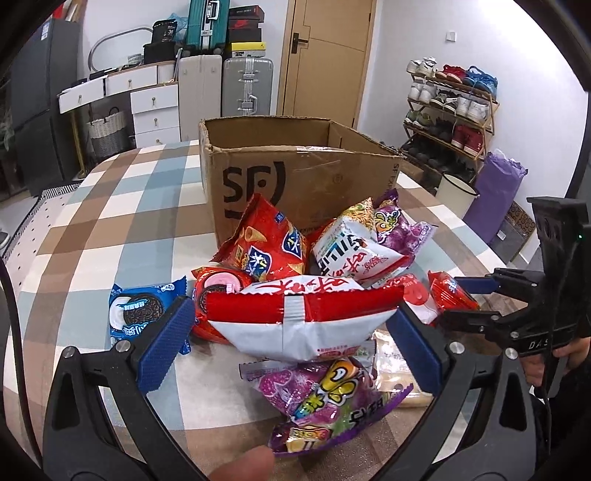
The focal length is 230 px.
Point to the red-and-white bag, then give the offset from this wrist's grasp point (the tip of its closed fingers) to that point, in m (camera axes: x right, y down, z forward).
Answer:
(296, 318), offset (0.003, 0.002, -0.040)

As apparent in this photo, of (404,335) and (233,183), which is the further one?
(233,183)

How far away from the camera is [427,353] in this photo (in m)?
0.062

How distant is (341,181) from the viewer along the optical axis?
20.4 cm

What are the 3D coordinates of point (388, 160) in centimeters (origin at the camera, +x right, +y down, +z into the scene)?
(10.1, -7.2, 20.7)

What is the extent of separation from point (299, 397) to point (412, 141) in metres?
1.902

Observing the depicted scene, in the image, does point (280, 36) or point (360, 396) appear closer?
point (360, 396)

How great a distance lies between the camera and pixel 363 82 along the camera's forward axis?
6.476ft

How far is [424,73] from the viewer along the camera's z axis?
107.2cm

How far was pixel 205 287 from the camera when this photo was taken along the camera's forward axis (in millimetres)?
156

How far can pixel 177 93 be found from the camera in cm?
117.8

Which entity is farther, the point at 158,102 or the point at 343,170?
the point at 158,102

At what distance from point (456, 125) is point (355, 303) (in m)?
1.612

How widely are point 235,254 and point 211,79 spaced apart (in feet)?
5.003

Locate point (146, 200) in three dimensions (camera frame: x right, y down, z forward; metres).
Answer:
(-0.210, -0.046, 0.285)

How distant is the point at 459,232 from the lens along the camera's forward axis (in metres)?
0.302

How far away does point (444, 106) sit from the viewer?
102.4 cm

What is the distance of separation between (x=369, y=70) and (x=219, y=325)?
2.659 meters
